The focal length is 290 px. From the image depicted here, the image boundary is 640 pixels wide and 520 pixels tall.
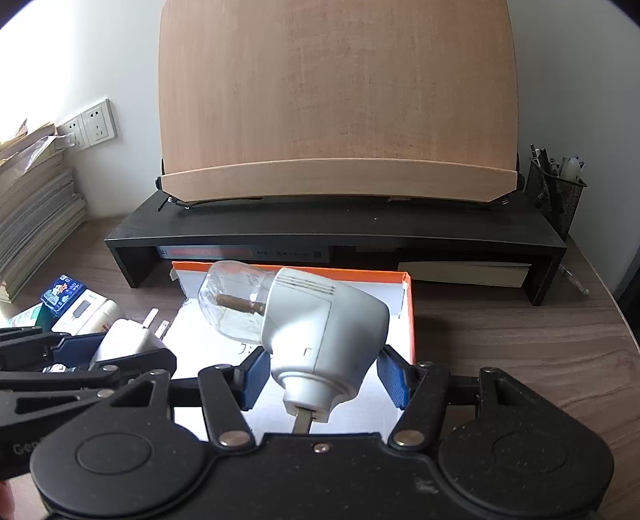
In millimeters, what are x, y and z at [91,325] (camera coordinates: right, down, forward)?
(-240, 48, 242)

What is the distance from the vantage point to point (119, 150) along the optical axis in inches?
16.82

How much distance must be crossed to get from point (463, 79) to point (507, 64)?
0.06 metres

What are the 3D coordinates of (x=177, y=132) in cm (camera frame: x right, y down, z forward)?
(-16.1, -16.6, 27.7)

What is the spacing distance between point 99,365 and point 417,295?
0.873 ft

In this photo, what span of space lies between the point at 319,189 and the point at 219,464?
0.26 m

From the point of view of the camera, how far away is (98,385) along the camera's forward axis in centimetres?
8.8

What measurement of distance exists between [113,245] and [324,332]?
11.90 inches

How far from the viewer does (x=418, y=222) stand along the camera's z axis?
243mm

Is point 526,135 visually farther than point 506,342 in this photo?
Yes

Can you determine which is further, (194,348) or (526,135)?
(526,135)

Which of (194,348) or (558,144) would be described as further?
(558,144)

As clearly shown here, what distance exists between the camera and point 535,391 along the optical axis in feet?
0.61

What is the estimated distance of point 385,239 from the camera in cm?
23.6

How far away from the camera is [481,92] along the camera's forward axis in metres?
0.21

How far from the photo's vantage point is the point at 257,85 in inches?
9.64

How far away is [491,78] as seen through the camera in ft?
0.66
